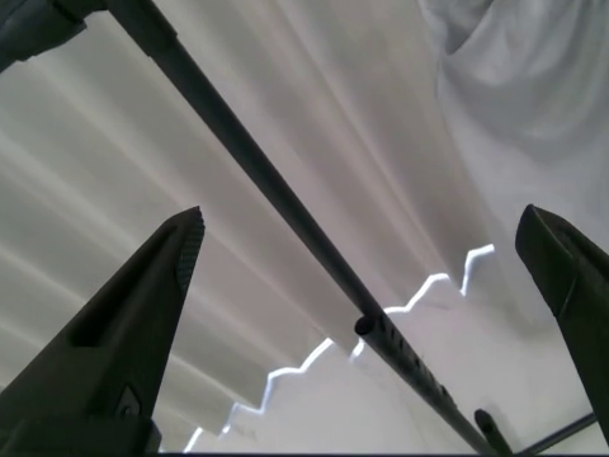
[request] Depth of the surface at <189, 387> from the viewer? A rough figure will do.
[reply] 1264 millimetres
[request] What distance is the surface at <216, 300> from the camera at? A rough figure will do.
[reply] 1146 millimetres
[request] Tell me the distance from the viewpoint to the surface at <48, 293>. A rough figure will do.
[reply] 1010 millimetres
[request] Estimate how far the surface at <48, 293> lies from the surface at <189, 387> in the physical scene. A rough figure will do.
[reply] 496 millimetres
[request] Less than 730 millimetres between the lens and the surface at <260, 430>? Reply YES or NO.
[reply] NO
